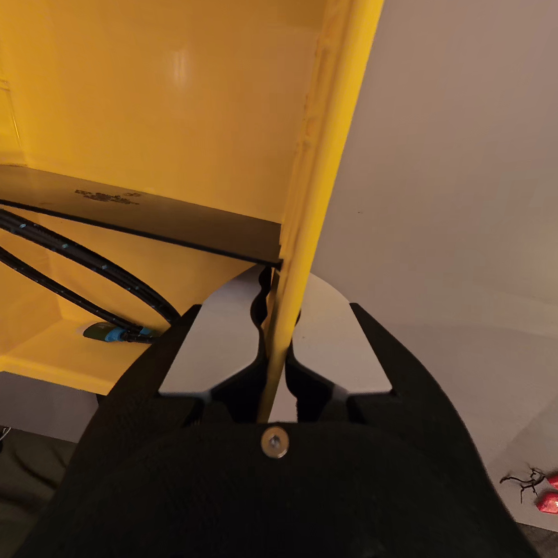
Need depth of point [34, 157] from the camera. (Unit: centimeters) 15.9
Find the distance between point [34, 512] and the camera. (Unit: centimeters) 33.8
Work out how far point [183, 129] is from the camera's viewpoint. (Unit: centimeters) 14.3
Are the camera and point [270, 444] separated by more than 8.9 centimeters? No
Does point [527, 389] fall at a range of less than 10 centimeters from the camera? No
